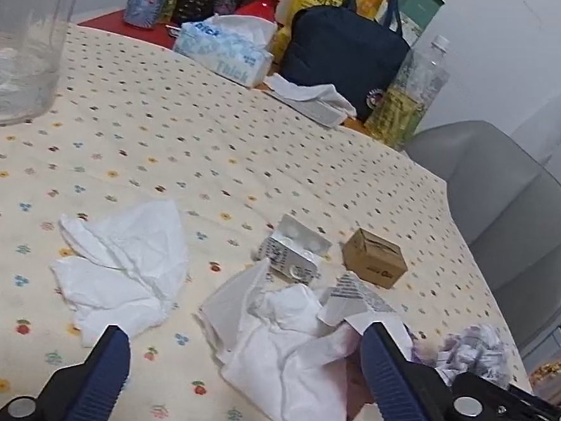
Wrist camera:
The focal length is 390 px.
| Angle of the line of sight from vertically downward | 60 deg |
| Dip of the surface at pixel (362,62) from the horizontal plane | 85 deg |
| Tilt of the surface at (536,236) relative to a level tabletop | 70 deg |
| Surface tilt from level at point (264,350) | 4 deg |
